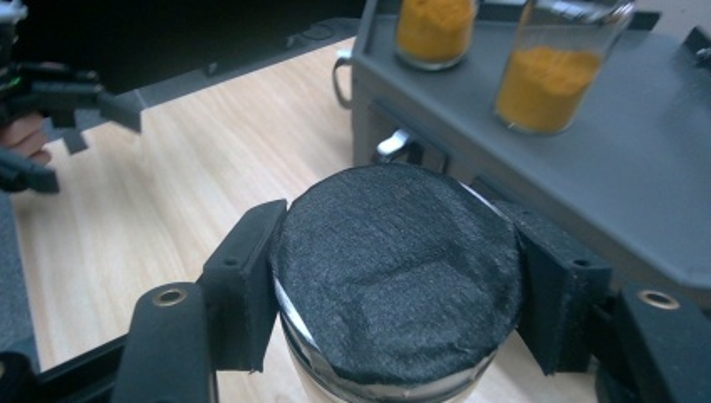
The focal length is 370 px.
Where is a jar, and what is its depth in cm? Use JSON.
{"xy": [435, 20], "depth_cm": 28.4}
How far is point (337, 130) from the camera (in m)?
0.51
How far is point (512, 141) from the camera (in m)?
0.27
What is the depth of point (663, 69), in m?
0.35
